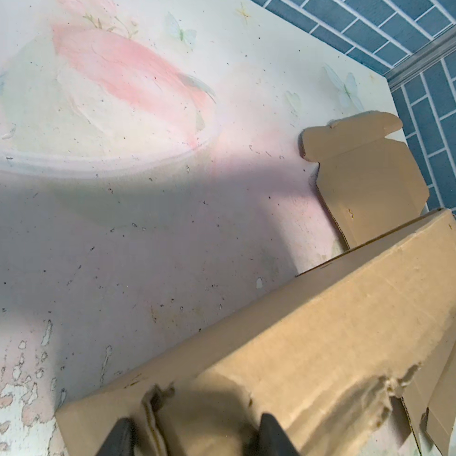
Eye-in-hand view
**Which way should you move, and how far in each direction, so you point directly at the cardboard at (312, 355)?**
45 mm right / 2 mm up

**fingertips to the cardboard at (312, 355), forward component along the tool axis only?**
25 mm

